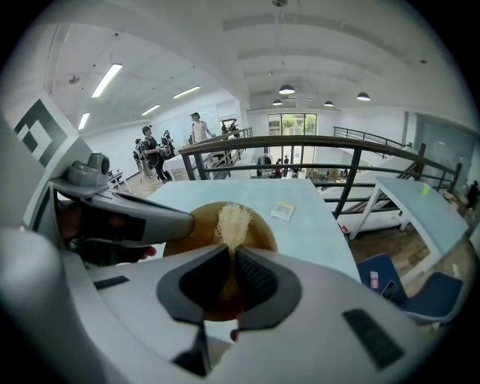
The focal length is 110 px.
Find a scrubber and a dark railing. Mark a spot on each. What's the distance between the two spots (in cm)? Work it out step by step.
Scrubber: at (232, 217), depth ≈ 10.8 cm
Dark railing: at (315, 142), depth ≈ 67.1 cm
Difference in the image plane ≈ 69.1 cm
Depth difference = 67.1 − 10.8 = 56.3 cm
Straight-line distance = √(difference in the image plane² + depth difference²) = √(69.1² + 56.3²) = 89.1 cm
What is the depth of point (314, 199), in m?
0.492
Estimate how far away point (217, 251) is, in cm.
9.1
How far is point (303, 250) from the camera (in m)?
0.303
